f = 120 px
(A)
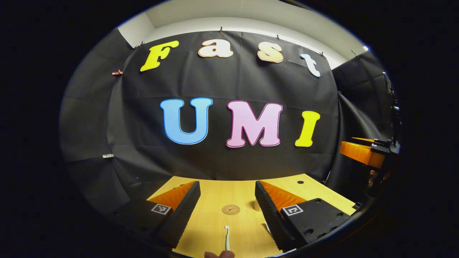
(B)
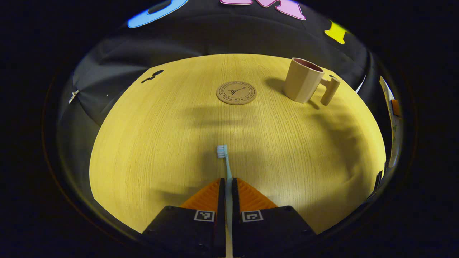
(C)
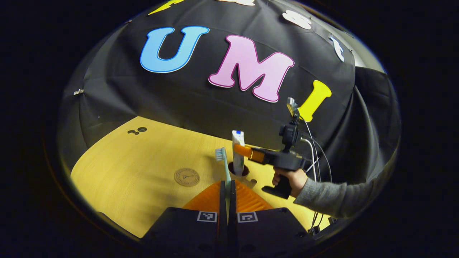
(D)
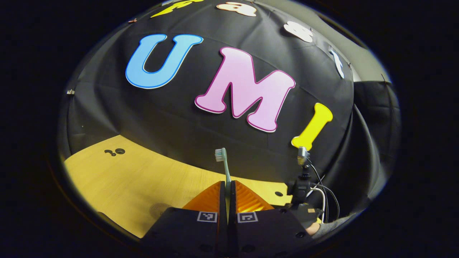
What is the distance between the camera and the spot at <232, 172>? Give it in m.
I'd say 0.559 meters.
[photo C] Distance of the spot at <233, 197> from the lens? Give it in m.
The spot at <233, 197> sits about 0.094 meters away.
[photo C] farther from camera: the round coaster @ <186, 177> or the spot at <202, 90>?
Probably the spot at <202, 90>.
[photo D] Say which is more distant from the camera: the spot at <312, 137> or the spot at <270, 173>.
I'd go with the spot at <270, 173>.
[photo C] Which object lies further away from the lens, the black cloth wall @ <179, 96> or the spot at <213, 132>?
the spot at <213, 132>
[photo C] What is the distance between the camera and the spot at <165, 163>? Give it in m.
It's about 0.381 meters away.
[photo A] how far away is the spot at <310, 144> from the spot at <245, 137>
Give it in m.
It's about 0.522 meters.
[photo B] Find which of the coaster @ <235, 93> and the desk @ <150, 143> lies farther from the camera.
The coaster, I'd say.
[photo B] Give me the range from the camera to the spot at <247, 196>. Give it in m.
The depth is 0.095 meters.
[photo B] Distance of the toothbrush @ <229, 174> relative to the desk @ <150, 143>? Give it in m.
Best guess: 0.157 meters.
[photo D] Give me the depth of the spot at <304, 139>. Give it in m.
Estimated at 0.507 meters.
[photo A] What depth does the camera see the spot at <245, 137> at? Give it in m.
About 0.695 meters from the camera.
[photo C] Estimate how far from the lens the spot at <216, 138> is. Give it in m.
Close to 0.680 meters.
